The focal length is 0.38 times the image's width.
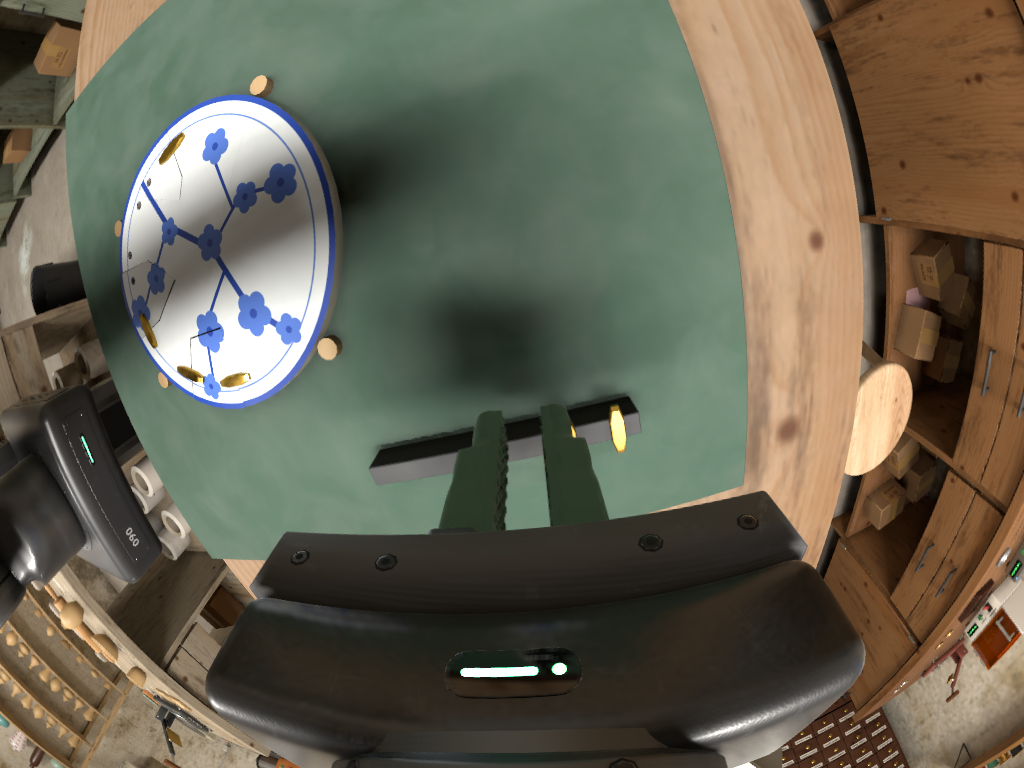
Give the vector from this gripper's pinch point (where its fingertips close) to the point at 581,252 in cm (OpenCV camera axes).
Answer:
(2.8, -8.0, 1.2)

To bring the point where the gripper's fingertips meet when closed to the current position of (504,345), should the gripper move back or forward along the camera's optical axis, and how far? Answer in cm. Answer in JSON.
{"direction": "forward", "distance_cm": 3.0}

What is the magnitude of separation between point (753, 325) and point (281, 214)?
26.3cm

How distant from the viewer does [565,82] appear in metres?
0.144

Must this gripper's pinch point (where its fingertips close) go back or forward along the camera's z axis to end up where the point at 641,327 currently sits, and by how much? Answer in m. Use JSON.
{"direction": "forward", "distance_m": 0.024}

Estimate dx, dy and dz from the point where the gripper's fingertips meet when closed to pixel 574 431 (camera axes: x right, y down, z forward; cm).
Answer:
(2.5, 0.4, 2.1)

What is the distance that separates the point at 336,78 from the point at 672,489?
301mm

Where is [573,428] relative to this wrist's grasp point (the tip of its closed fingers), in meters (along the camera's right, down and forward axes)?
(0.024, 0.002, 0.020)

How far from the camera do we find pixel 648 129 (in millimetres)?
151

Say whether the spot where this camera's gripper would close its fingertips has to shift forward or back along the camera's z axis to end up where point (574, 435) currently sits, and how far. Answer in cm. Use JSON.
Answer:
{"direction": "forward", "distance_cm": 2.1}

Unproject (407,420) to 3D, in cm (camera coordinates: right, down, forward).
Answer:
(-5.7, 2.0, 21.0)

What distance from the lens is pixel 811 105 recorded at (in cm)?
14.2

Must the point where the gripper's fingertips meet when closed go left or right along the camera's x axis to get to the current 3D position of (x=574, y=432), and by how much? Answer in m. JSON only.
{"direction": "right", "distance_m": 0.025}

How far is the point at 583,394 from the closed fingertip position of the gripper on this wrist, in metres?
0.052

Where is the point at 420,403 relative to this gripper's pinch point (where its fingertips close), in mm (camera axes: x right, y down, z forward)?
(-54, -8, 43)

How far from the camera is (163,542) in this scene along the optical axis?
1117mm

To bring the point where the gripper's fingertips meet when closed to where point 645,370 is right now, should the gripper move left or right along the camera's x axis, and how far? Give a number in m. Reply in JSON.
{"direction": "right", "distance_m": 0.064}

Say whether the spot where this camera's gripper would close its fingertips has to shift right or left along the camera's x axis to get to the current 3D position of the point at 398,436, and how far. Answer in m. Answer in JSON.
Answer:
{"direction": "left", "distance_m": 0.069}

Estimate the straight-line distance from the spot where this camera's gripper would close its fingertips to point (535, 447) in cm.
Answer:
3.1
